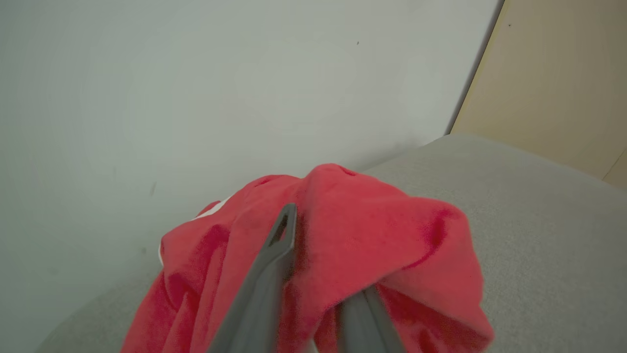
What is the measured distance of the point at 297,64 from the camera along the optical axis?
1.155 ft

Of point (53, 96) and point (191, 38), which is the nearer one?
point (53, 96)

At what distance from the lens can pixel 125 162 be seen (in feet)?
0.882

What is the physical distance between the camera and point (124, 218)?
0.987 feet

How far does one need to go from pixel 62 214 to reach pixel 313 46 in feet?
1.264

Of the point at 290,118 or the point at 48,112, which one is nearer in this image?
the point at 48,112

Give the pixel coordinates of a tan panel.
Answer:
(553, 73)

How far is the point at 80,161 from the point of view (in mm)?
239

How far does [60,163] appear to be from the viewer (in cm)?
22.9

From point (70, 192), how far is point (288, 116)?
0.968ft

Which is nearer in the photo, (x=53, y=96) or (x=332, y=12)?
(x=53, y=96)

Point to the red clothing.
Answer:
[381,230]

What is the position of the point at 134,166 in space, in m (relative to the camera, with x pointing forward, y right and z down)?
(0.278, -0.212, -0.034)

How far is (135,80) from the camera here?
23.6 cm

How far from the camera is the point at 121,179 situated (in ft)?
0.902

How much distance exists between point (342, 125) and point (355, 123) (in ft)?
0.135

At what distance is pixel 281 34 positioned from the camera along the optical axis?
1.022 ft

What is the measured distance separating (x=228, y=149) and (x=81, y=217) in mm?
192

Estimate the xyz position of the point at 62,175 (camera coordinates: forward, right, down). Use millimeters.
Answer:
(234, -258, -21)
